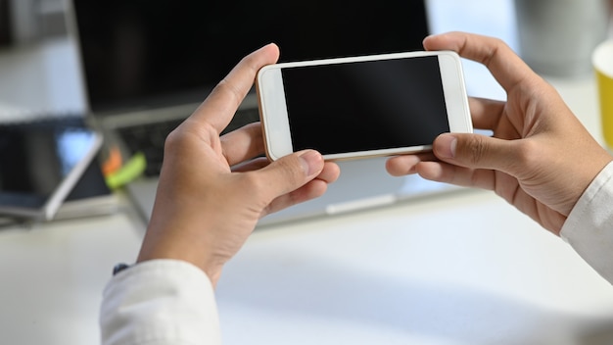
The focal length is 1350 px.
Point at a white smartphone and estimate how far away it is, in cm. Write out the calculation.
Position in the image: (361, 104)
Edges: (259, 112), (465, 96)
Size in pixels = √((465 - 259)² + (112 - 96)²) = 207 px
True size ≈ 13.6 cm
Distance = focal length × true size / size in pixels = 1350 × 13.6 / 207 = 88.7 cm
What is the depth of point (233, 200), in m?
0.80
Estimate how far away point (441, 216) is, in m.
1.00
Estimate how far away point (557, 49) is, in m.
1.18
